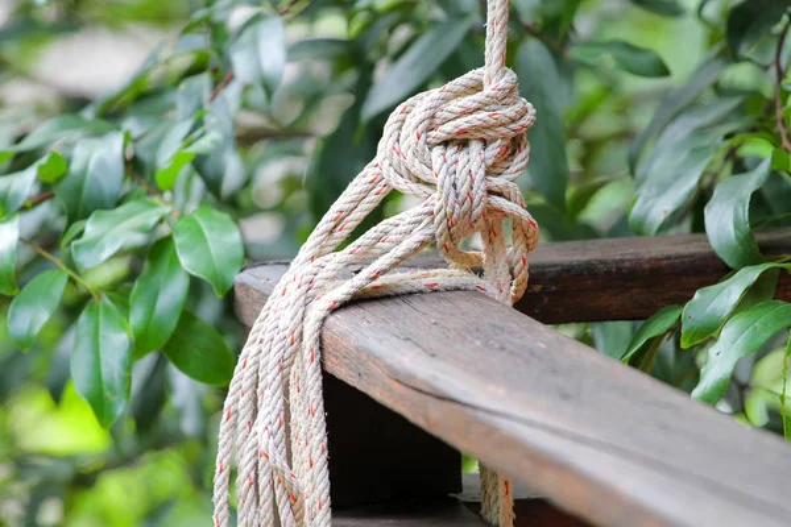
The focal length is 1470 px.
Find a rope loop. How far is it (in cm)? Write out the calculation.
Pixel: (462, 158)
Opposite edges: (451, 82), (517, 295)
Size in pixels = √((517 - 451)² + (295 - 82)²) = 223 px
Real size ≈ 14.7 cm
Distance from the camera = focal length · real size / size in pixels = 1470 · 14.7 / 223 = 96.9 cm
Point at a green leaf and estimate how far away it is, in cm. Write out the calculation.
Pixel: (549, 121)
Opposite edges: (534, 38), (559, 211)
Size in pixels = √((559 - 534)² + (211 - 38)²) = 175 px
Real size ≈ 17.3 cm
Distance from the camera = focal length · real size / size in pixels = 1470 · 17.3 / 175 = 145.3 cm
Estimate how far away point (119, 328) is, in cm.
122.6
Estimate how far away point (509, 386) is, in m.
0.806
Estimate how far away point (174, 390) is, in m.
1.617
